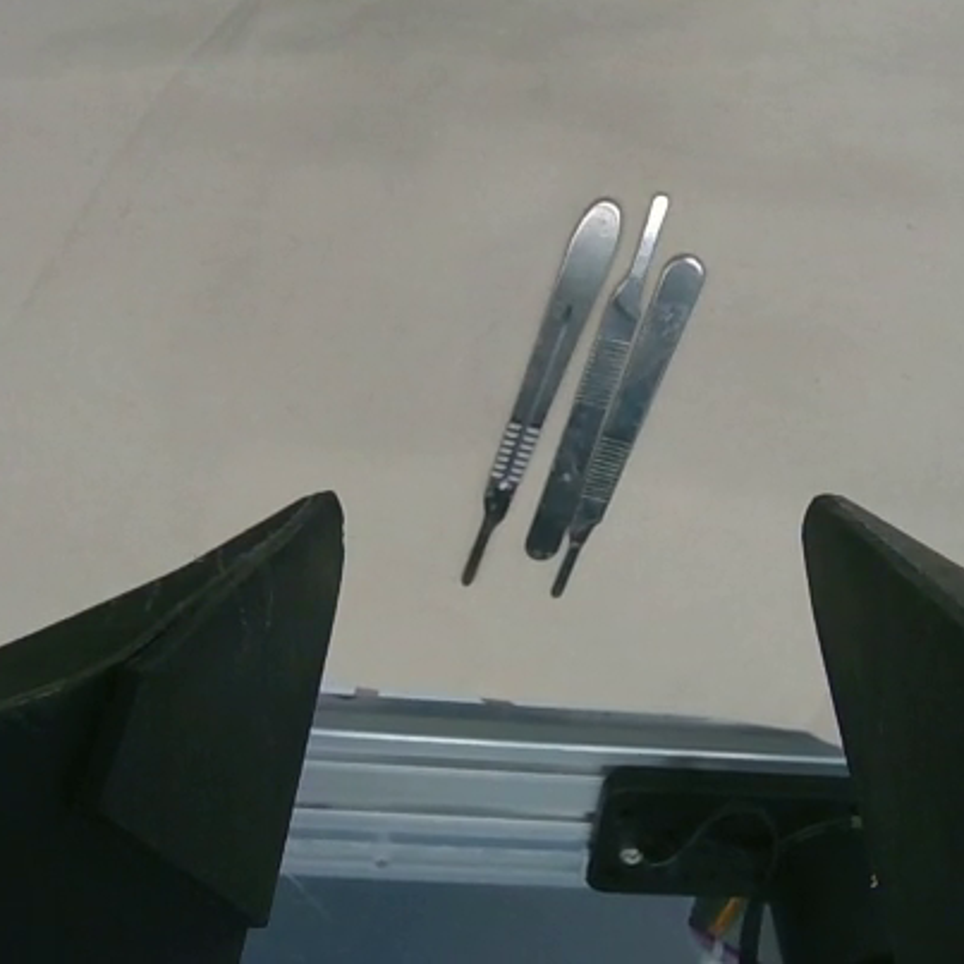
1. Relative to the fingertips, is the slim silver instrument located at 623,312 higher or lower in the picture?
higher
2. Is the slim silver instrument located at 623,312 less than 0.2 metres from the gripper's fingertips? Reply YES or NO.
YES
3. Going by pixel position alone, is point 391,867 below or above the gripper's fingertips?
below
